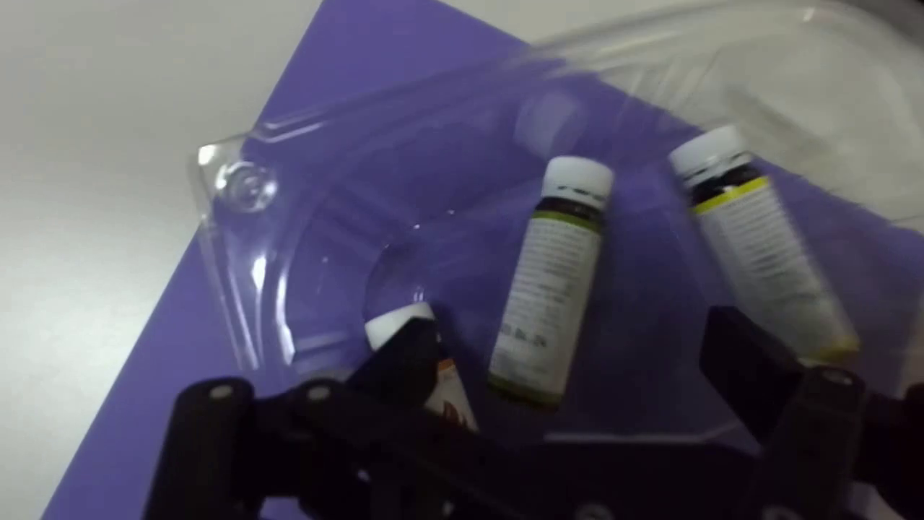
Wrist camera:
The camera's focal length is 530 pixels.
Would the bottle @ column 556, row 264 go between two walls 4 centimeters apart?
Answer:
yes
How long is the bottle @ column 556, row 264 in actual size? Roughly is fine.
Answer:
Around 8 centimeters long.
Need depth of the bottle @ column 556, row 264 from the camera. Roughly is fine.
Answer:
Depth: 16 centimeters.
